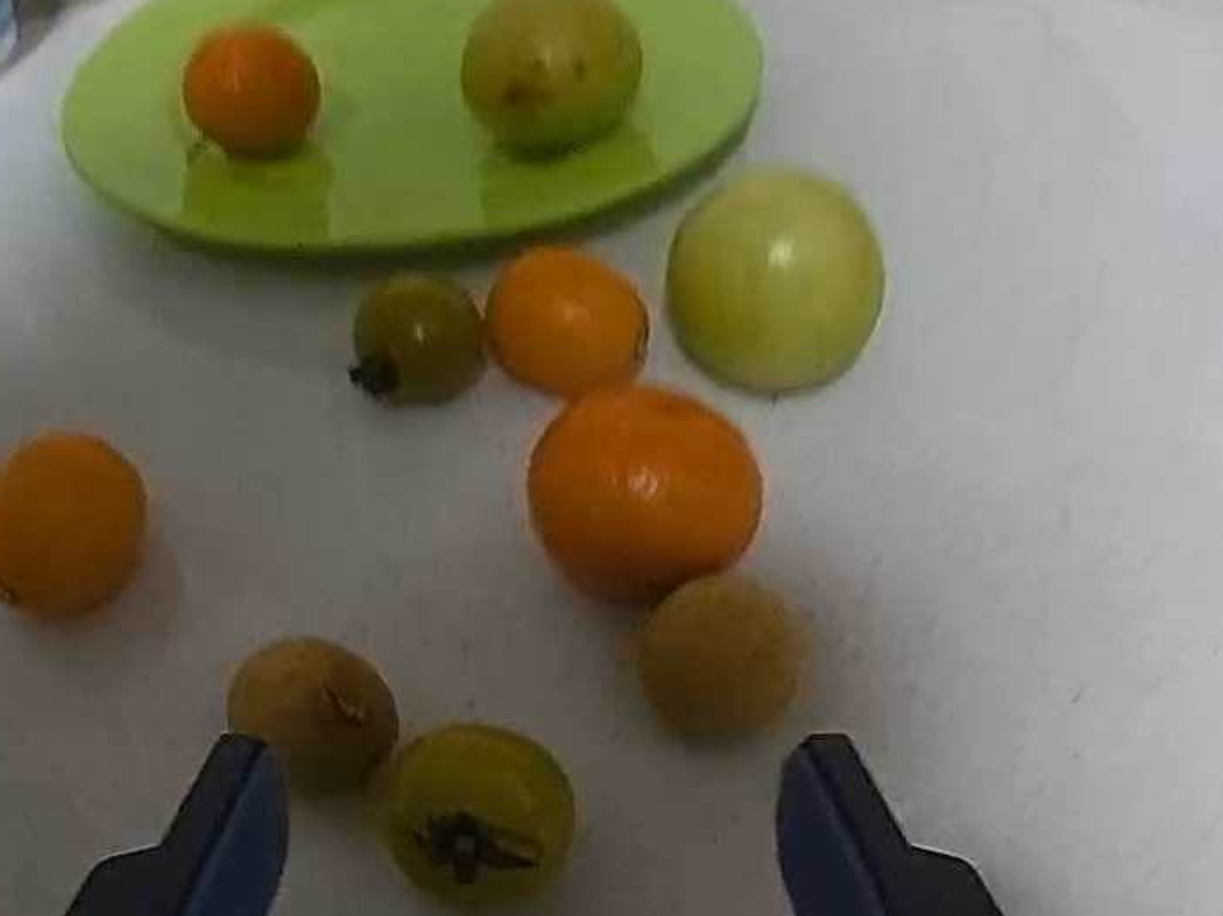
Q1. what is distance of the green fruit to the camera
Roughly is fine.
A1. 15 centimeters or so.

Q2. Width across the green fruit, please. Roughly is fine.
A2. 3 centimeters wide.

